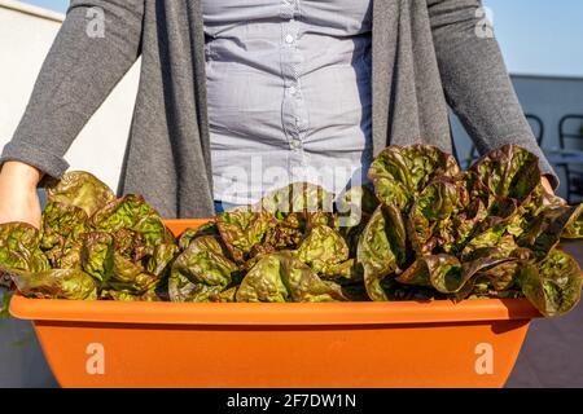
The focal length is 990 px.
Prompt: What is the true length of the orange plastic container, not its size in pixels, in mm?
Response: approx. 571 millimetres

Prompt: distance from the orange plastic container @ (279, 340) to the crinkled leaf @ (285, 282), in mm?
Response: approx. 73 millimetres

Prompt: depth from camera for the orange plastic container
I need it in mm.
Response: approx. 1086 millimetres

